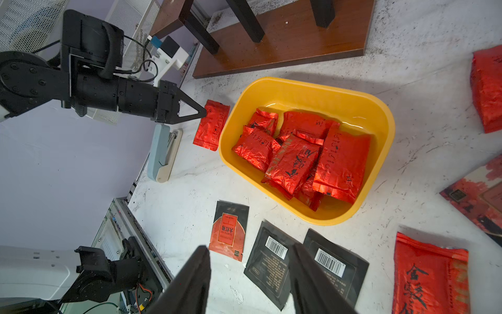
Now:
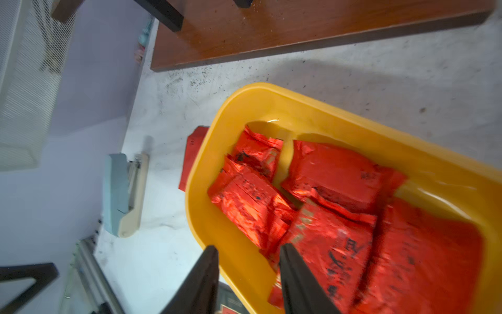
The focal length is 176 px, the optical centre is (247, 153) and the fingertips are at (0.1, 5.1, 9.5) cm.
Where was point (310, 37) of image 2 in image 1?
[290, 58]
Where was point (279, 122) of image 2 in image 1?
[276, 105]
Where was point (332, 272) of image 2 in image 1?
[295, 164]
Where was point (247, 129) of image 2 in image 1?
[258, 110]
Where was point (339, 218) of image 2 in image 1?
[304, 141]
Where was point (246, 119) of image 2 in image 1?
[257, 104]
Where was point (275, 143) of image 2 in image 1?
[273, 115]
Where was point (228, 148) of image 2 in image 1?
[245, 122]
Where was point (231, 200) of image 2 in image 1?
[246, 146]
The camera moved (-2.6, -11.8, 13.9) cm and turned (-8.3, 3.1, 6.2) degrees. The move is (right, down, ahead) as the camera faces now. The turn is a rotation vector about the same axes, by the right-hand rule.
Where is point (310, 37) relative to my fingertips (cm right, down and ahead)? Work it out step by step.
In image 1: (290, 58)
Lens distortion: small
Without the rotation = (290, 58) rotated by (8.3, -3.1, -6.2) degrees = (271, 19)
Shift in x = 271 - 310 = -39 px
Pixels from centre = 271 - 247 = 24 px
Depth = (focal length × move right - pixels from centre × move ahead) / shift = (176 × (-2.6) - 24 × 13.9) / (-39) = (-457.6 - 333.6) / (-39) = -791.2 / (-39) = 20.3 cm
Right of the camera ≈ 7.2 cm
Down from the camera ≈ -12.4 cm
From the fingertips = (right, down, depth) - fingertips = (7.2, -12.4, 20.3) - (0.1, 5.1, 9.5) = (7.1, -17.5, 10.8) cm
Would the fingertips close on that exact spot? no
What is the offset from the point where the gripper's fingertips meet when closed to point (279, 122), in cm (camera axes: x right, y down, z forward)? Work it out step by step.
In image 1: (276, 105)
Lens distortion: small, but non-square pixels can throw off triangulation
Depth ≈ 21.3 cm
Right of the camera ≈ 3.8 cm
Down from the camera ≈ -3.5 cm
From the fingertips = (right, down, depth) - fingertips = (3.8, -3.5, 21.3) - (0.1, 5.1, 9.5) = (3.7, -8.6, 11.8) cm
Would the fingertips close on that exact spot? no
